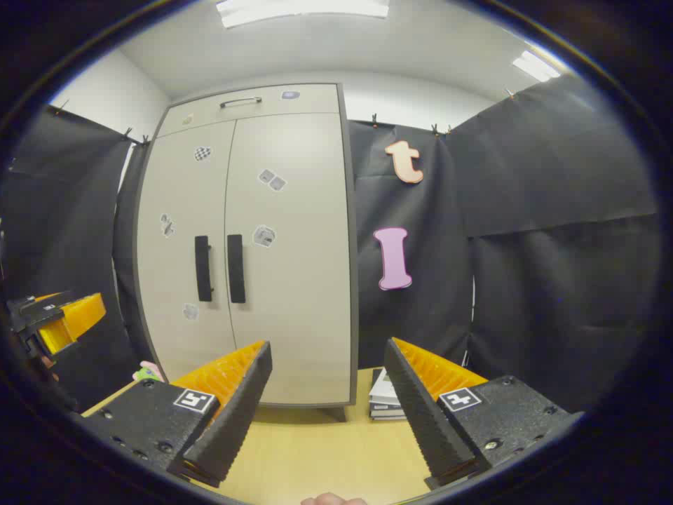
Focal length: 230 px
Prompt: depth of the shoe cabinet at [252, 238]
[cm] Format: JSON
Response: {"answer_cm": 42.7}

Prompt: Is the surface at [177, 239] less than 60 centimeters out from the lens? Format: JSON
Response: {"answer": true}

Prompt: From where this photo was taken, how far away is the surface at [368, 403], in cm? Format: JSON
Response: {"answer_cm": 58.9}

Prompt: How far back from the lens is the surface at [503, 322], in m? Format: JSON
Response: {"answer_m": 0.789}

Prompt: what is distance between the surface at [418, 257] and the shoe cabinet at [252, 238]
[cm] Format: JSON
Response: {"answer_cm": 82.6}

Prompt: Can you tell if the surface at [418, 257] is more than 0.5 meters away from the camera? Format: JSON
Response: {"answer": true}

